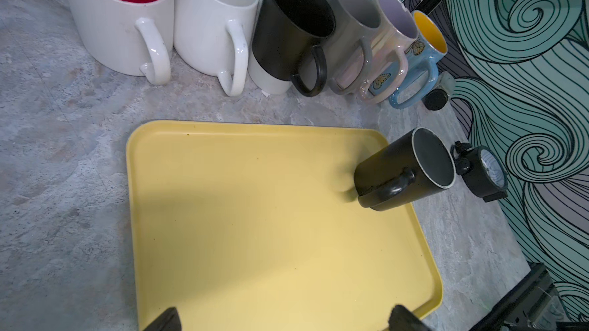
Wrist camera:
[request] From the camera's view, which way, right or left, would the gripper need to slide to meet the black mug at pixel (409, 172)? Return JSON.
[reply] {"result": "right"}
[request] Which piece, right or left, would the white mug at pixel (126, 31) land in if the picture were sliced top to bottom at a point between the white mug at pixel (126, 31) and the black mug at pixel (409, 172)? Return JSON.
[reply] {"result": "left"}
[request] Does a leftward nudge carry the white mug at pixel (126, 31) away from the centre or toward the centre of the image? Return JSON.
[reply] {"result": "away from the centre"}
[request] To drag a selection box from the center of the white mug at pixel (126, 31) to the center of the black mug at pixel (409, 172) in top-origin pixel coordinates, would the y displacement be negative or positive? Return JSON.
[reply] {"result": "positive"}
